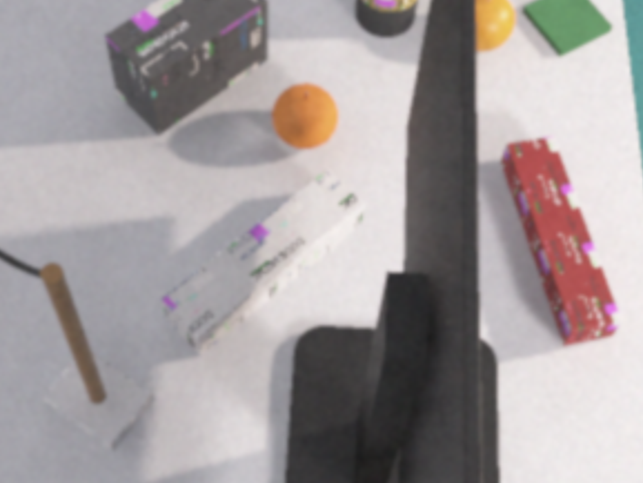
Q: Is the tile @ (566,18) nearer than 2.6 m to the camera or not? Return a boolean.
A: True
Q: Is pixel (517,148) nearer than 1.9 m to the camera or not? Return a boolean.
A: True
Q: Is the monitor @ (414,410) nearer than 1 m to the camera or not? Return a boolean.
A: True
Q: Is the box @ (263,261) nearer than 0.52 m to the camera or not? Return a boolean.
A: False
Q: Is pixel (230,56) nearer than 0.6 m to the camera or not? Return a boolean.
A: False
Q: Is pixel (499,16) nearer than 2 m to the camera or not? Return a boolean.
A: True
